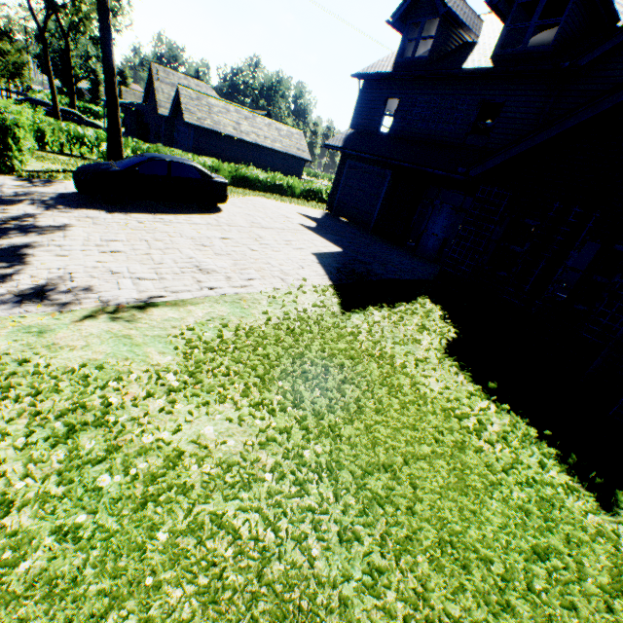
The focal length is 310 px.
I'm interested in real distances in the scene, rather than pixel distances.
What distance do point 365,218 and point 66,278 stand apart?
13.7 metres

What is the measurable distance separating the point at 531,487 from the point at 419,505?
171 centimetres

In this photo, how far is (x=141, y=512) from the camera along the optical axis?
2.72 meters

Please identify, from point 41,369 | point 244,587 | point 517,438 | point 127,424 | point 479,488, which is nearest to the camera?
point 244,587

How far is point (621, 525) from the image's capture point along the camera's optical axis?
11.5ft

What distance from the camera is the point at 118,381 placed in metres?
3.87

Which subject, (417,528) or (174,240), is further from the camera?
(174,240)

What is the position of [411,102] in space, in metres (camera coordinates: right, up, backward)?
(4.47, 9.35, -13.95)

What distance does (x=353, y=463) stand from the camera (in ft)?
11.8

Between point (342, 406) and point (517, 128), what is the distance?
39.2ft

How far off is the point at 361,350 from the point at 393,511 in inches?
115

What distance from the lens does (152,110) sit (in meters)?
29.8

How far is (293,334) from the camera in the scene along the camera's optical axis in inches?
228

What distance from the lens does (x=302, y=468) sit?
3.33 metres

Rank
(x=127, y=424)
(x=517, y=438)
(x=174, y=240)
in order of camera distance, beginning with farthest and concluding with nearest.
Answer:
(x=174, y=240) → (x=517, y=438) → (x=127, y=424)

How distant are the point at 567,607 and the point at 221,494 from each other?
3209 millimetres

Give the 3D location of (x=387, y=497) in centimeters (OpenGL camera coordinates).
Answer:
(81, -197, -329)

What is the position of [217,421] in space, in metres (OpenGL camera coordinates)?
(-1.10, -1.29, -3.66)

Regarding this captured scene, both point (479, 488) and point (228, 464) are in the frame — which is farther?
point (479, 488)

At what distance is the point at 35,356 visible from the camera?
4.11 metres

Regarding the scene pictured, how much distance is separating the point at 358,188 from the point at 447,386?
45.7ft

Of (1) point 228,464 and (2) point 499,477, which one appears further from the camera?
(2) point 499,477

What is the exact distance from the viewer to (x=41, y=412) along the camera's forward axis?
334cm
